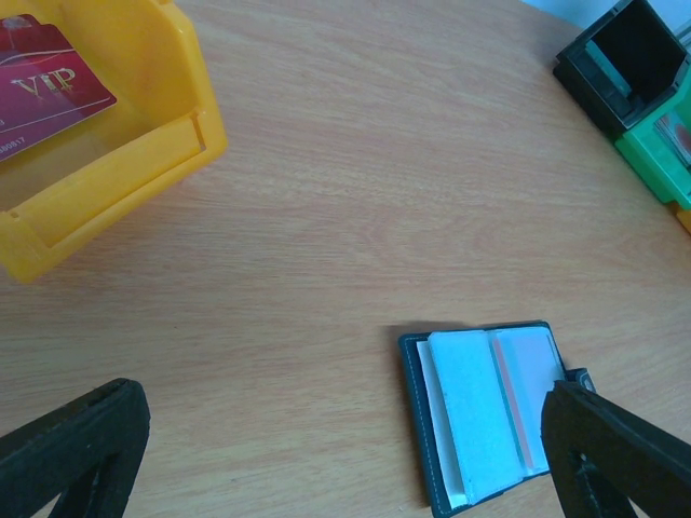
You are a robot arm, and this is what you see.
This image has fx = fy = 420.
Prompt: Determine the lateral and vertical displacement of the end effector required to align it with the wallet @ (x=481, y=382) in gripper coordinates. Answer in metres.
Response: It's 0.086 m right and 0.118 m down in the gripper's frame.

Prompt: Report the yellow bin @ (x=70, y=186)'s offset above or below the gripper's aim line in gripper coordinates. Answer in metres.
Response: It's 0.022 m up in the gripper's frame.

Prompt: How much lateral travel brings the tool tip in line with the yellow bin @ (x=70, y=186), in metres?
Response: 0.116 m left.

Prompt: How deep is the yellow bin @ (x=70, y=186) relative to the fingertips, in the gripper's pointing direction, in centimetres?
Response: About 9.8 cm, forward only.

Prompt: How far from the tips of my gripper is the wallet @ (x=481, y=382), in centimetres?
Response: Distance is 20.1 cm.

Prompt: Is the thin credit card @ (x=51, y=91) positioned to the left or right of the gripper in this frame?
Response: Left for the thin credit card @ (x=51, y=91).

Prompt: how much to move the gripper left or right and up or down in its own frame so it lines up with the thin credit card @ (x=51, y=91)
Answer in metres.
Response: It's 0.158 m left and 0.054 m up.

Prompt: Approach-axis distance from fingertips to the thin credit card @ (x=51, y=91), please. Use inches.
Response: Around 6.5 in forward.

